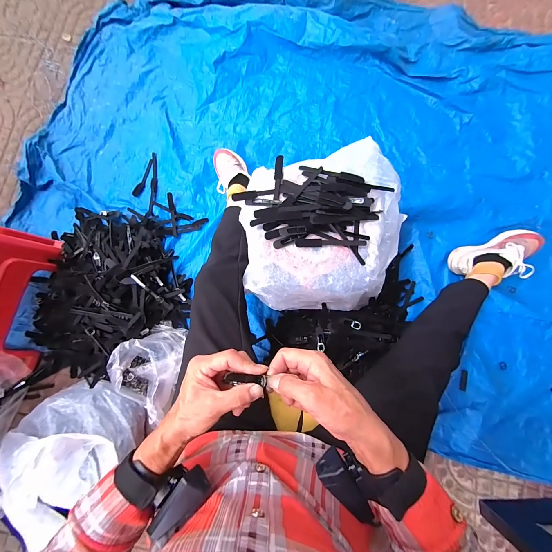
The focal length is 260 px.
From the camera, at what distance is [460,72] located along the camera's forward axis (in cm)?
92.2

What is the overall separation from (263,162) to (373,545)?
91.9 cm

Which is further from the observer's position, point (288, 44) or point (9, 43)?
point (9, 43)

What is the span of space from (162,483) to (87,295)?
595 mm

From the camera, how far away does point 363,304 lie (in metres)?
0.650

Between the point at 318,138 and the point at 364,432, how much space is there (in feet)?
2.967

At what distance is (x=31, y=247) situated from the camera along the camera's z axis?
793mm

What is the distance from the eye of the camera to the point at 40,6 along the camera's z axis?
3.519 feet

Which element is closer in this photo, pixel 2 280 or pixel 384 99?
pixel 2 280

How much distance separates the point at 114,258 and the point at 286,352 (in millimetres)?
668

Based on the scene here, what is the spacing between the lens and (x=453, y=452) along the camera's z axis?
2.354ft

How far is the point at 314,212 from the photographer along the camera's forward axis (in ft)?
1.830

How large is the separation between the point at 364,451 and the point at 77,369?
83.0cm

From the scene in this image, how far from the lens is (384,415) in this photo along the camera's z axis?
491 mm

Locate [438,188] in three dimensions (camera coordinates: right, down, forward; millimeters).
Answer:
(519, -279, 842)

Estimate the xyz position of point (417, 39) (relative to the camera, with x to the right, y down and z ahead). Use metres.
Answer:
(0.513, -0.858, 0.962)

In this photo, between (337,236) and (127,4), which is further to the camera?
(127,4)

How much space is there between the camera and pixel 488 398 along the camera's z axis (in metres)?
0.733

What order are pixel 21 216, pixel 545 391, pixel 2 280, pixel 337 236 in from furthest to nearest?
pixel 21 216 > pixel 545 391 > pixel 2 280 > pixel 337 236

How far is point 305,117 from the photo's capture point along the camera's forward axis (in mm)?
923

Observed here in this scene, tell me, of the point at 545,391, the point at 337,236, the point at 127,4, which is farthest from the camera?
the point at 127,4

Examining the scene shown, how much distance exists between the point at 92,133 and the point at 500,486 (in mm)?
1681

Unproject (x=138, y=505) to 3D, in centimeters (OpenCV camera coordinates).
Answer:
(-13.5, 22.6, 26.1)
